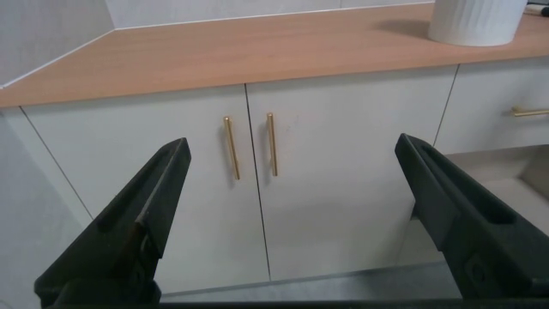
Q: Measure how far the point at [89, 93] and the point at [511, 196] are from each other. Report lengths in cm. A rough figure will do. Digits only.
A: 105
Q: camera to the point at [89, 93] longer than camera to the point at [62, 245]? Write 1 for yes and 0 for no.
A: 0
Q: Which is further off, the point at [277, 120] or the point at [117, 37]?
A: point at [117, 37]
Q: Is the point at [54, 71] set back farther from the camera than the point at [511, 196]? Write 1 for yes and 0 for no.
A: 0
